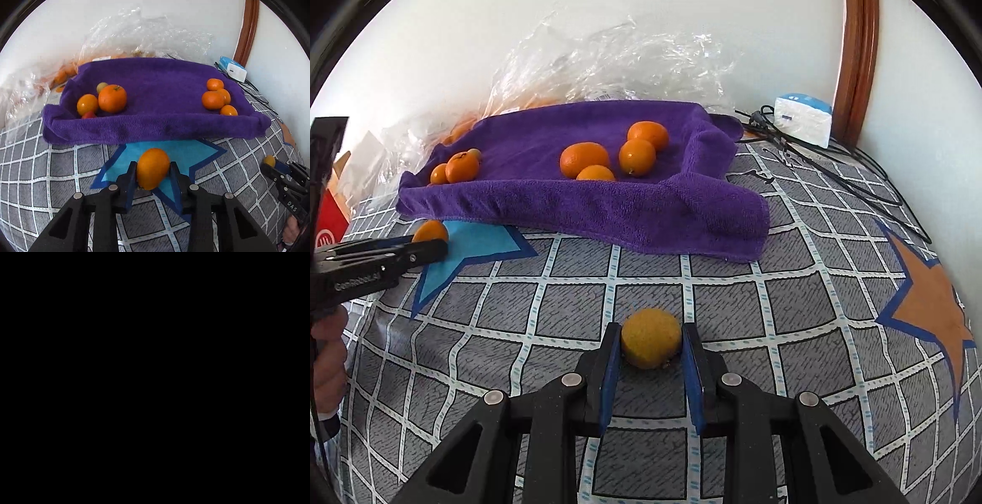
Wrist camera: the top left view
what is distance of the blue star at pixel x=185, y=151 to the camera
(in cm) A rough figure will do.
Its depth is about 14 cm.
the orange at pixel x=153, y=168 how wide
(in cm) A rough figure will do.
Something like 4 cm.
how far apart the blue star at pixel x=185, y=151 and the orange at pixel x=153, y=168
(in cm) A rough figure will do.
Roughly 6 cm.
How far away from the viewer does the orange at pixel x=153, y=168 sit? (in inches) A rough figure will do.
Roughly 4 in from the viewpoint.
